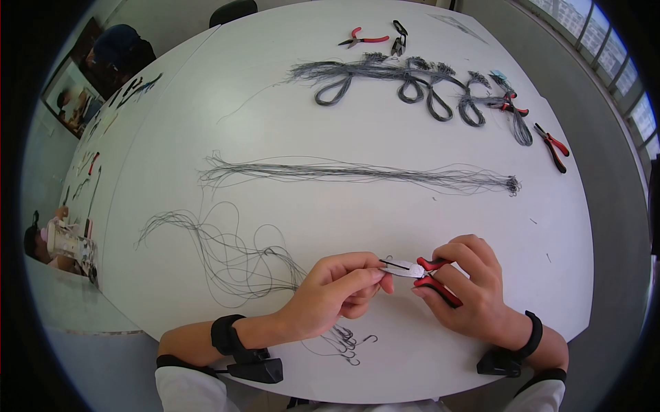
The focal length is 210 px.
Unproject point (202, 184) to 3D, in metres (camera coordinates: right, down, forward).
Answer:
(-0.226, -0.038, 0.283)

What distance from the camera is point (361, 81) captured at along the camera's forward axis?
329mm

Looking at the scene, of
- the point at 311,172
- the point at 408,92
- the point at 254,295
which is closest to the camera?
the point at 254,295

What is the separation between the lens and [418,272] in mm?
175

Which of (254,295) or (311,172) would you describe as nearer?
(254,295)

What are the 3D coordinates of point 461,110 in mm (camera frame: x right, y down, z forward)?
(205, -170, 299)

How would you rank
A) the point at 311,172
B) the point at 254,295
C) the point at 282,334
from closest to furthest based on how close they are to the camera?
the point at 282,334, the point at 254,295, the point at 311,172

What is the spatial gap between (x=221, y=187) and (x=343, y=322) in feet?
0.840

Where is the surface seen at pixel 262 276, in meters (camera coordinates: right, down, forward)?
(-0.101, 0.085, 0.239)

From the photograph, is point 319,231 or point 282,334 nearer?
point 282,334

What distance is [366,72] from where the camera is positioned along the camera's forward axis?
12.90 inches

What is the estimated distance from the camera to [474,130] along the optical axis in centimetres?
28.5

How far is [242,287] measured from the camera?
0.236 m

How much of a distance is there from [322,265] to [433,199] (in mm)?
165

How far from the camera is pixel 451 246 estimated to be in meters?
0.173

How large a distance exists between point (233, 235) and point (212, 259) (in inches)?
1.92

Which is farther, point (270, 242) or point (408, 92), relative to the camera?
point (408, 92)

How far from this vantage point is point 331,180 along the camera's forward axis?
0.271 metres

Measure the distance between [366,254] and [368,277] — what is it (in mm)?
26

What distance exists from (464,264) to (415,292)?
5.1cm

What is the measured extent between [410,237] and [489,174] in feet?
0.547

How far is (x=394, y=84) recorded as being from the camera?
322 mm

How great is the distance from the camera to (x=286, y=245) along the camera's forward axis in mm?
248
